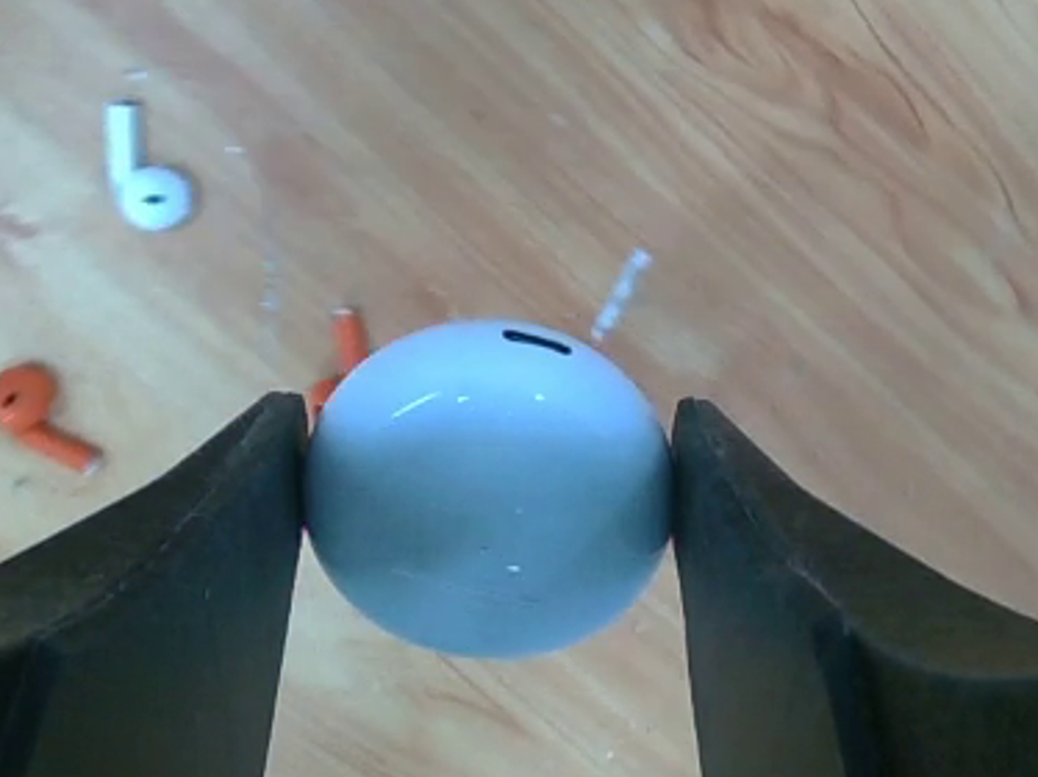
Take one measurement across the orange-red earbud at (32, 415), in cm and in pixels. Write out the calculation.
True span ≈ 2.8 cm
Edges: (4, 369), (62, 465)
Span in the image = √((62 - 4)² + (465 - 369)²) = 112 px
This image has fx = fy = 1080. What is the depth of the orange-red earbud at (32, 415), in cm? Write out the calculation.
Depth = focal length × true span / span in the image = 1080 × 2.8 / 112 = 27.0 cm
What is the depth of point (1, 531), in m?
0.279
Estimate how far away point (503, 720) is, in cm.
29.4
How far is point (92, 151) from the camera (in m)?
0.268
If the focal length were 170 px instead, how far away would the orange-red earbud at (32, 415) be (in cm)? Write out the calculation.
Depth = focal length × true span / span in the image = 170 × 2.8 / 112 = 4.2 cm
